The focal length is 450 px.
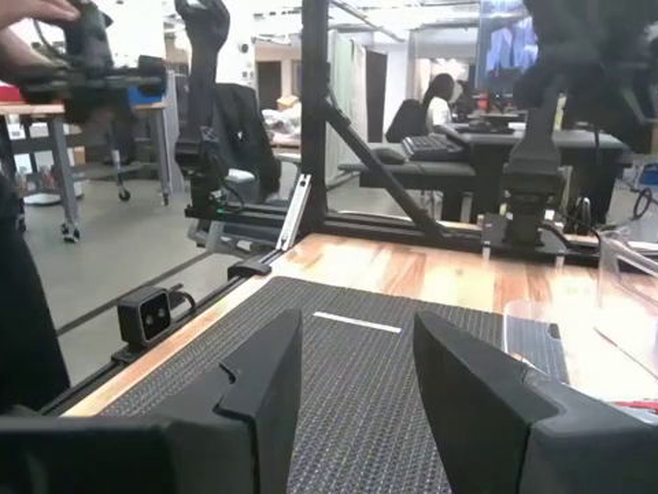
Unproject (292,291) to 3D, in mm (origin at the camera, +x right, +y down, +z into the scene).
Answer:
(-49, 59, 592)

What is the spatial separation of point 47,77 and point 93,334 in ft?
6.289

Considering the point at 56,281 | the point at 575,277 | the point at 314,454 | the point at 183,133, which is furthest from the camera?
the point at 56,281

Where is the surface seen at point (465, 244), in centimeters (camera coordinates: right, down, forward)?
(23.0, -0.3, 75.9)

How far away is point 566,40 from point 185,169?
27.92 inches

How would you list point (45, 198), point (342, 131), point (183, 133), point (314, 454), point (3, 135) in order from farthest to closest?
point (45, 198), point (3, 135), point (183, 133), point (342, 131), point (314, 454)

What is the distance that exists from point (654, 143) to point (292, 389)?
17.37 inches

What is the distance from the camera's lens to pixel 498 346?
1.549ft

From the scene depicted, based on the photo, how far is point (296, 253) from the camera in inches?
28.94

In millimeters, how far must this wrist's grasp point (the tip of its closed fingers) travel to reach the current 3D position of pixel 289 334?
25

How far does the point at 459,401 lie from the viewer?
3.16 inches

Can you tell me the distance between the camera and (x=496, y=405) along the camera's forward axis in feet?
0.220

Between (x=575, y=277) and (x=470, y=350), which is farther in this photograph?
(x=575, y=277)

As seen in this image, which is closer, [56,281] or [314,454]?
[314,454]

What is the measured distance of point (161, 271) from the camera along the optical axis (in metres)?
2.872

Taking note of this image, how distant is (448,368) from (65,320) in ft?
8.465

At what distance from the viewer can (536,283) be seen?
2.088ft

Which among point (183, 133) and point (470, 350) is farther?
point (183, 133)

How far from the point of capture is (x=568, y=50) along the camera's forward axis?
416mm

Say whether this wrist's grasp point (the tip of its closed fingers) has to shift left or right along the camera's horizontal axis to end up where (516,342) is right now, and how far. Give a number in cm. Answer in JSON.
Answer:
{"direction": "right", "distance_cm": 19.2}

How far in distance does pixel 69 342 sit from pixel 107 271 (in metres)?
0.882

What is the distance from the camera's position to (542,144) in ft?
2.195

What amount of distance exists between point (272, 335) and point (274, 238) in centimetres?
81.4

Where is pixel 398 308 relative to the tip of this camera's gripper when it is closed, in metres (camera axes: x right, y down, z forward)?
(0.077, 0.056, 0.441)

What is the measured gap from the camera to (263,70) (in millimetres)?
4118

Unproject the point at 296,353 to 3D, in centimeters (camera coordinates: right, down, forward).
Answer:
(-0.7, 2.2, 9.1)

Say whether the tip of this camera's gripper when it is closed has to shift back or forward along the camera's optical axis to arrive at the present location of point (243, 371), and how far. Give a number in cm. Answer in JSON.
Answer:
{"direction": "back", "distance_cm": 3.8}
